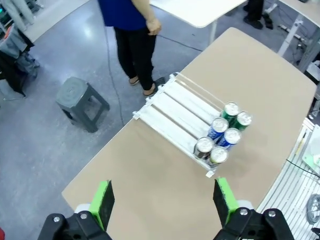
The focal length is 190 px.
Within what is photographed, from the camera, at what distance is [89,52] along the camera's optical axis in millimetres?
2183

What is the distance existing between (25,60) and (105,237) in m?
2.501

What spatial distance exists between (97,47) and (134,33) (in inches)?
52.55

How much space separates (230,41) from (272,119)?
460 mm

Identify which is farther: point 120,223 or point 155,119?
point 155,119

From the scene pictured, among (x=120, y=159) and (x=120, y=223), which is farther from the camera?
(x=120, y=159)

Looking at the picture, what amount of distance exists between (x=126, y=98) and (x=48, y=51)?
156.8 cm

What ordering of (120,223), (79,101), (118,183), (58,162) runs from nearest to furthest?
(120,223) < (118,183) < (79,101) < (58,162)

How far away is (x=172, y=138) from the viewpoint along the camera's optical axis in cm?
71.0

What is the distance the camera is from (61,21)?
2592mm

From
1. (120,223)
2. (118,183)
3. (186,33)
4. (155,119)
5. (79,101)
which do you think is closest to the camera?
(120,223)

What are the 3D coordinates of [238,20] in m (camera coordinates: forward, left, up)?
(2.198, -1.046, 1.357)

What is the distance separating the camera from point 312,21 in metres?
0.912

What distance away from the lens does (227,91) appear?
778 millimetres

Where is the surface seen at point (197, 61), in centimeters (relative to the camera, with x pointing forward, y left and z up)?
(85.6, -17.5, 27.7)

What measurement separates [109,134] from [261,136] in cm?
137.3

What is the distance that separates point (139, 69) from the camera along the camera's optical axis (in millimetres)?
1419

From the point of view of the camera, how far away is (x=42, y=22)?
2.608 metres

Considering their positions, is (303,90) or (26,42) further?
(26,42)

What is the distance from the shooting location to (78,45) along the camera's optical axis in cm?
226.6

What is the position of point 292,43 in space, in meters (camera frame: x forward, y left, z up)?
(2.017, -1.795, 1.083)

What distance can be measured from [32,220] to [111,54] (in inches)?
79.99

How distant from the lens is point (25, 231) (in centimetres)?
137.7
